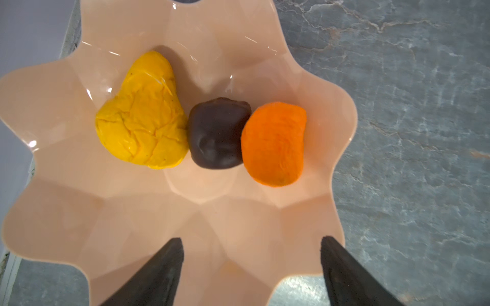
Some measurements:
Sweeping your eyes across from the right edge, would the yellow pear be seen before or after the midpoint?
after

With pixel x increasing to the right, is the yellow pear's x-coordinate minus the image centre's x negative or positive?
negative

